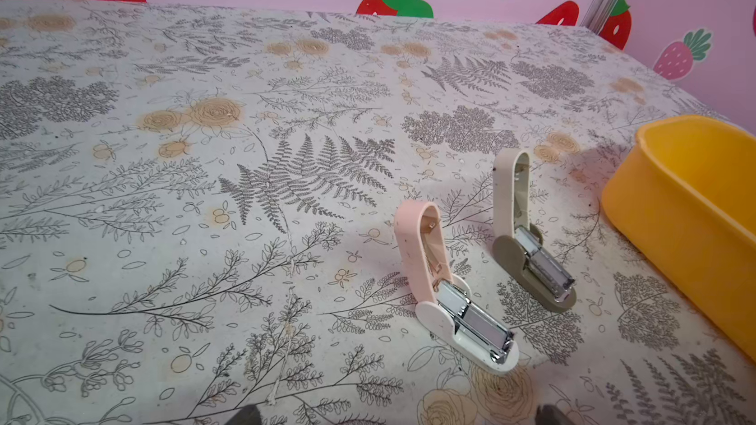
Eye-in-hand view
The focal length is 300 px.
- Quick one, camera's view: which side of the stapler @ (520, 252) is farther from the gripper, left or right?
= right
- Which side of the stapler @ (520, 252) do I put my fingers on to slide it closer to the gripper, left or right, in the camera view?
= right
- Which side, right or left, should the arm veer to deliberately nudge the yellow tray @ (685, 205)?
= right
